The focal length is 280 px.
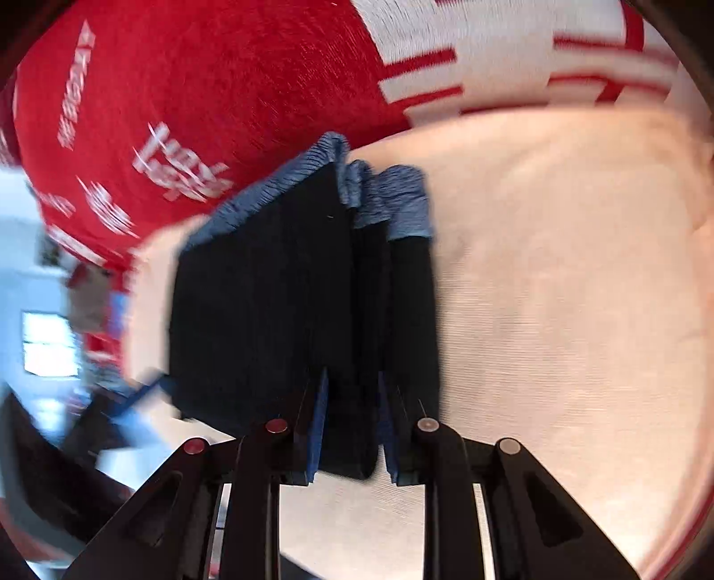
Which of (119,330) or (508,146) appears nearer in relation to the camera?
(508,146)

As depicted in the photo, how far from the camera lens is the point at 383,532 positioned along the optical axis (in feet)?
0.521

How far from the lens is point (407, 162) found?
0.640 feet

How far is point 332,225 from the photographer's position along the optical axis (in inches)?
5.76

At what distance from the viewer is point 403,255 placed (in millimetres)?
145

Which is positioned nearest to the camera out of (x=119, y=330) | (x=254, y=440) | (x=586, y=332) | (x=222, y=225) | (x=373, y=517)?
(x=254, y=440)

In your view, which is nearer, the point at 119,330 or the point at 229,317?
the point at 229,317

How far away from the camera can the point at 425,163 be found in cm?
18.7

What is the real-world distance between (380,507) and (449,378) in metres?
0.115

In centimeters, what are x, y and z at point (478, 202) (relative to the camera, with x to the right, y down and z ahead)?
(8.5, -6.7, 16.2)

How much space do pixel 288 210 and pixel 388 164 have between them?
0.096 meters

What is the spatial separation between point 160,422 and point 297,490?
457 mm

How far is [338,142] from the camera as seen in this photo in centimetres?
14.9

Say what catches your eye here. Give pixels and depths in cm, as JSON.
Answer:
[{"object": "lighter blue waistband", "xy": [383, 200], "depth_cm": 15.2}, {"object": "pants", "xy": [267, 304], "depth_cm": 16.9}]

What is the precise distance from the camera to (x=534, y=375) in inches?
5.07

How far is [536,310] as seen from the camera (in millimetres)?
134

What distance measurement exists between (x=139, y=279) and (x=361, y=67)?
822 mm

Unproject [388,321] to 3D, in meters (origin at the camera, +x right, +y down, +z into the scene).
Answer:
(0.018, 0.010, 0.138)
